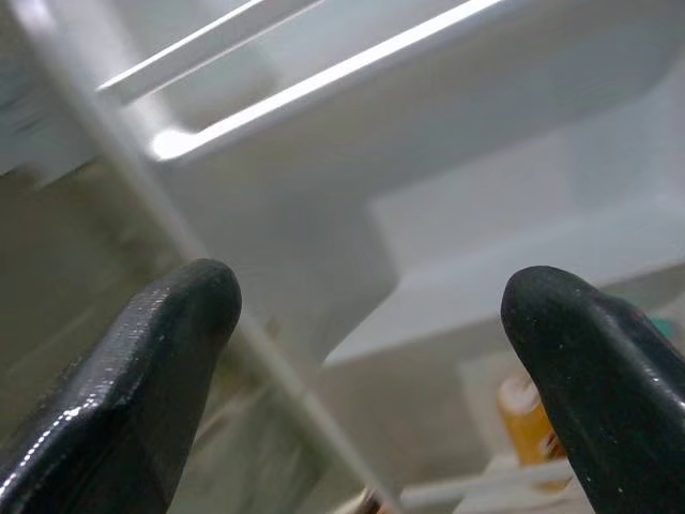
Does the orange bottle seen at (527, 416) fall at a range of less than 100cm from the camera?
yes
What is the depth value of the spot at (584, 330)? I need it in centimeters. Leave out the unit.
7.2
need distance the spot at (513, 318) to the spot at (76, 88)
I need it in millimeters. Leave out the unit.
244
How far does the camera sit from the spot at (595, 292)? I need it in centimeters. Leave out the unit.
7.7
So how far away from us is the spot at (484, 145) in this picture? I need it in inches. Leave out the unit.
12.5
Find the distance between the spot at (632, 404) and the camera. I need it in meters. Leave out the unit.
0.062
